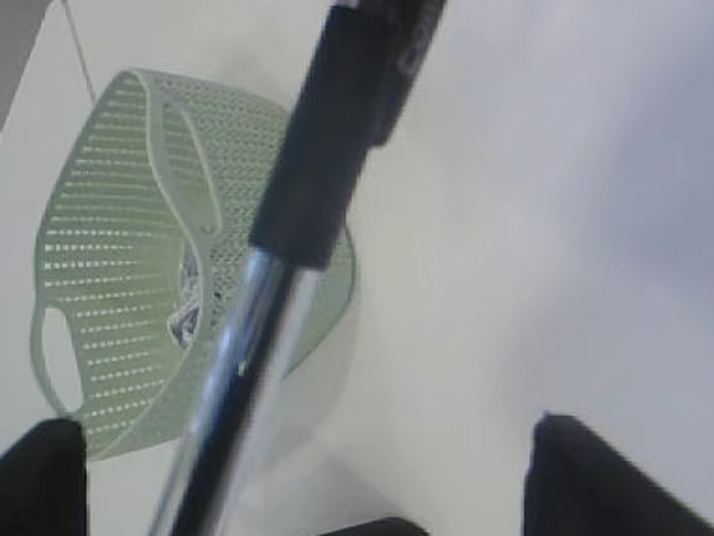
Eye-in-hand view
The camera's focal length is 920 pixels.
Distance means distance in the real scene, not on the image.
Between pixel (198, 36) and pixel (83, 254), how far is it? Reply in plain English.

The vector from pixel (83, 254) to pixel (198, 36) has a length of 15.1 centimetres.

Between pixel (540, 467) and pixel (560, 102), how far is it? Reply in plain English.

The vector from pixel (560, 102) to pixel (540, 467) has a length of 24.4 centimetres.

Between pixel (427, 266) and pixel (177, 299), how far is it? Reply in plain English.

The vector from pixel (177, 299) to pixel (427, 266) has a length of 23.4 centimetres.

